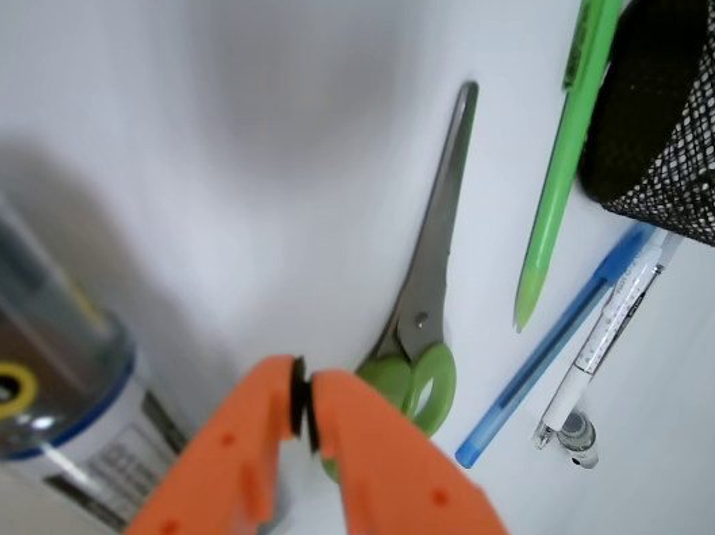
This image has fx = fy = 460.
Estimate how far from the lens pixel 687,18 is. (Unit: millimeters) Leave out the unit.
Answer: 127
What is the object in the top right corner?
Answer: A black mesh cup
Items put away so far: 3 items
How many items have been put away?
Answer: So far, 3 items have been put away.
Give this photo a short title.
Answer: Gripper Over Desk Supplies
How far is the scissors @ 431,260 to the point @ 703,99 (millimeters)? Leave out the unit.
Answer: 87
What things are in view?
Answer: Scissors, pens, a black mesh cup, a clear container, gripper fingers
